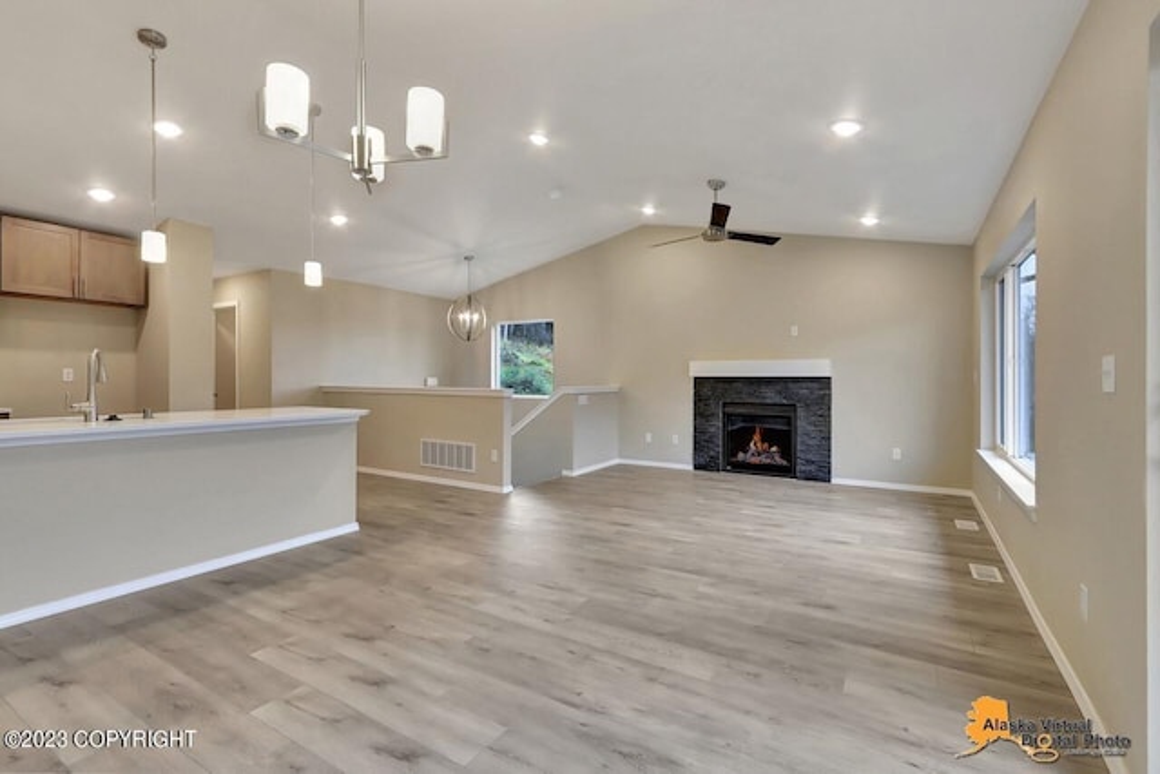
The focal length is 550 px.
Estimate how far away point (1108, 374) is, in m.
1.772
